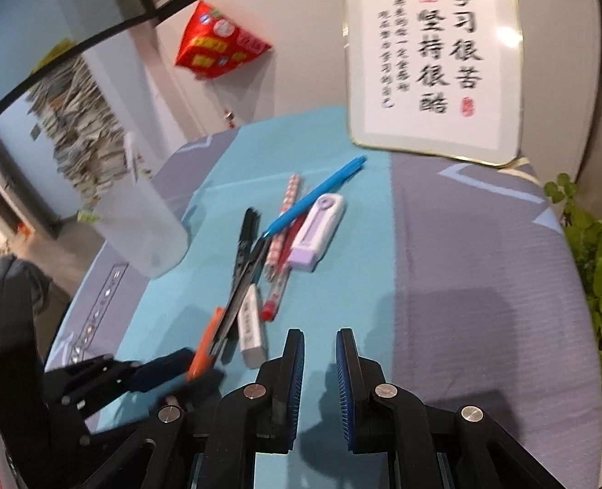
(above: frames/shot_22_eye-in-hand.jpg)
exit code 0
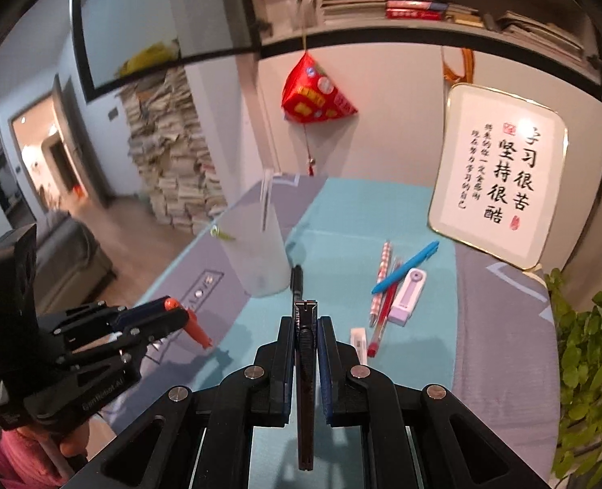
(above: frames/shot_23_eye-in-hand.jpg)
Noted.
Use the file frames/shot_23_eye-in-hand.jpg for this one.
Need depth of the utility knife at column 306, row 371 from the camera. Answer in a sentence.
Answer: From where the picture was taken, the utility knife at column 306, row 371 is about 10.2 cm away.
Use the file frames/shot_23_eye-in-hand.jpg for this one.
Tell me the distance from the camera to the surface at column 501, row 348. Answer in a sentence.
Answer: Measured from the camera, the surface at column 501, row 348 is 18.3 cm away.
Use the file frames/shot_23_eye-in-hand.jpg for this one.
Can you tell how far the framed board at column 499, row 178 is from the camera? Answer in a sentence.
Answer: The depth of the framed board at column 499, row 178 is 25.4 cm.
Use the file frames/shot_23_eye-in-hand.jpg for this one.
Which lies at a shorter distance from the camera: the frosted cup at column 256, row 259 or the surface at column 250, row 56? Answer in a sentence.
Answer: When the frosted cup at column 256, row 259 and the surface at column 250, row 56 are compared by distance to the camera, the closer is the frosted cup at column 256, row 259.
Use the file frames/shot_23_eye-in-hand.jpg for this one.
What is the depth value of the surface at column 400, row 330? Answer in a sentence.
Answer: The distance between the lens and the surface at column 400, row 330 is 23.6 cm.
